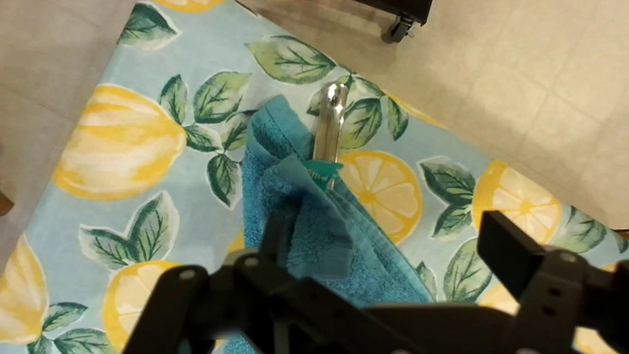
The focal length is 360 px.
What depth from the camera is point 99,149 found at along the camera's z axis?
0.713 ft

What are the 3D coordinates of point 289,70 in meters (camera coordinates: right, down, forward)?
(-0.017, -0.069, 0.226)

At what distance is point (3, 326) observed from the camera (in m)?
0.22

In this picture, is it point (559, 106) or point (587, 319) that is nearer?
point (587, 319)

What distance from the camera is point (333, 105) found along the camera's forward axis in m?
0.23

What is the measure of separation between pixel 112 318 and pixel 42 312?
42 mm

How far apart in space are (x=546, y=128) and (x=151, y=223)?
1.15m

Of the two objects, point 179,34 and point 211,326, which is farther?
point 179,34

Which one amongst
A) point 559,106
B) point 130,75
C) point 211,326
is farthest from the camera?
point 559,106

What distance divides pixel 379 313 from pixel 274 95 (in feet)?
0.55

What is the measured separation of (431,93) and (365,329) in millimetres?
1006

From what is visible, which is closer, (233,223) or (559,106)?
(233,223)

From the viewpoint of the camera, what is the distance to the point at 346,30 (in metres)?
0.94

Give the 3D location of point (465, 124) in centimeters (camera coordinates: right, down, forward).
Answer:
(42.1, -15.6, 102.6)

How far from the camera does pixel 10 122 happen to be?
35.51 inches

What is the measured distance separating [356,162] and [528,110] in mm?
1008

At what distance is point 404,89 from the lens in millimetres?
987

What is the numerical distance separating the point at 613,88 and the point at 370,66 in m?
0.72

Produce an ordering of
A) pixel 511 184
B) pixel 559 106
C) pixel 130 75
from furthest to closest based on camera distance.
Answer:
pixel 559 106 > pixel 511 184 > pixel 130 75

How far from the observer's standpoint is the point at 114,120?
21.7 centimetres

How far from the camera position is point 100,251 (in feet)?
0.74

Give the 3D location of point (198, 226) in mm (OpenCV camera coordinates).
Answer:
(-76, 30, 230)

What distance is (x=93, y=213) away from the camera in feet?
0.72
